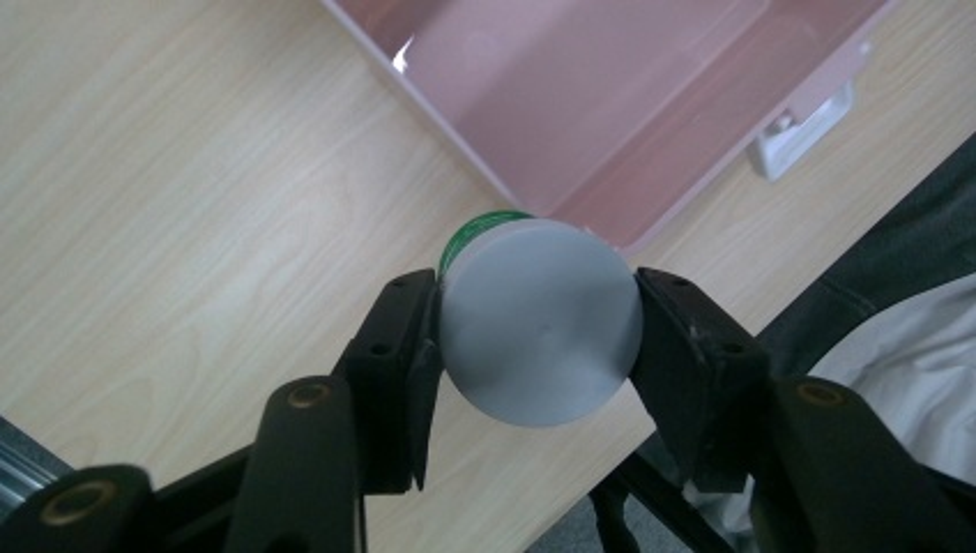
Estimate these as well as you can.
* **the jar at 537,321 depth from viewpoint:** 9cm.
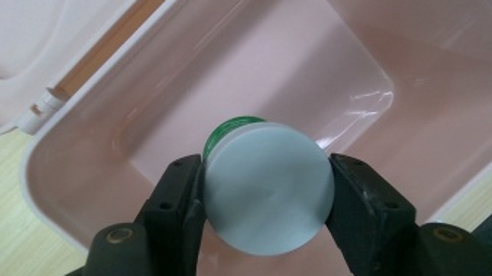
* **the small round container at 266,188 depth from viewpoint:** 9cm.
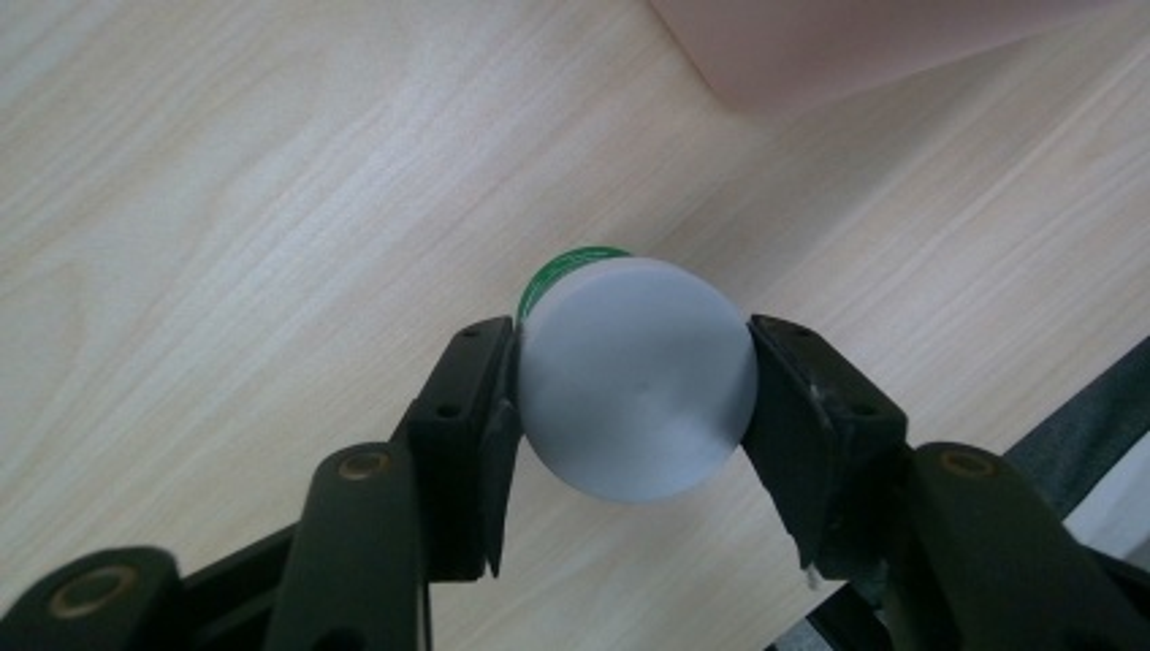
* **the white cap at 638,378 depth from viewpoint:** 9cm.
